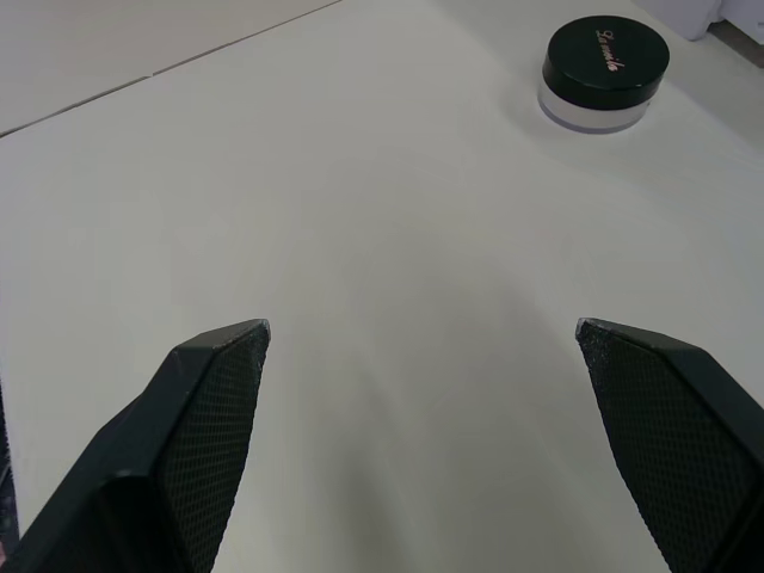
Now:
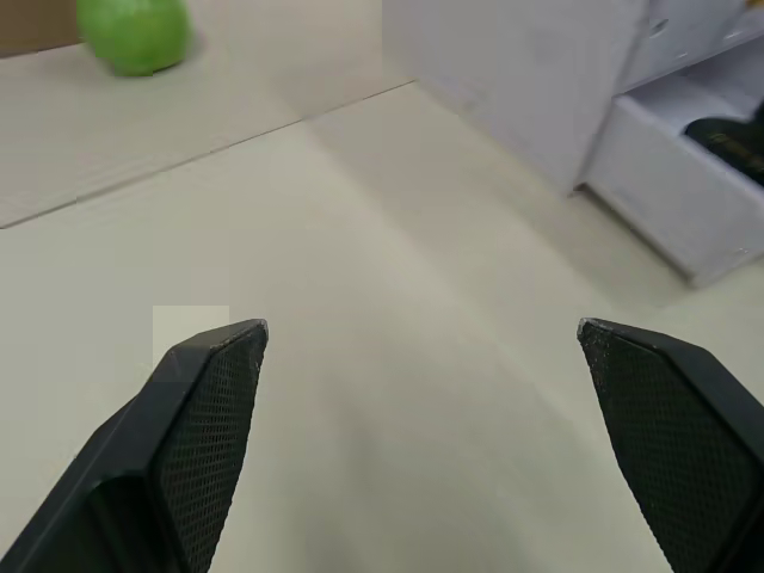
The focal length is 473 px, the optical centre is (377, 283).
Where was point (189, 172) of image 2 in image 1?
[301, 28]
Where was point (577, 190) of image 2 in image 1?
[708, 31]
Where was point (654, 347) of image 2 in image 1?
on the gripper
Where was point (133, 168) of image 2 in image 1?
[247, 28]
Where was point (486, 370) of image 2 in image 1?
[608, 194]
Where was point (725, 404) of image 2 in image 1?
on the gripper
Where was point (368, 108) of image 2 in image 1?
out of view
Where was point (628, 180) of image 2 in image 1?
out of view
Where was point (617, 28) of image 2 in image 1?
out of view
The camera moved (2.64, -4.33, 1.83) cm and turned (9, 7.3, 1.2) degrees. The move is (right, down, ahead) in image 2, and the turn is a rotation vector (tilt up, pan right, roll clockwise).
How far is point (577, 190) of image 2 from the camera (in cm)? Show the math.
In image 1: (708, 31)
Lens distortion: too large to triangulate
Depth ~ 26.2 cm
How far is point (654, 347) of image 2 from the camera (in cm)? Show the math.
In image 1: it moves with the camera, so can't triangulate
Depth ~ 7.7 cm
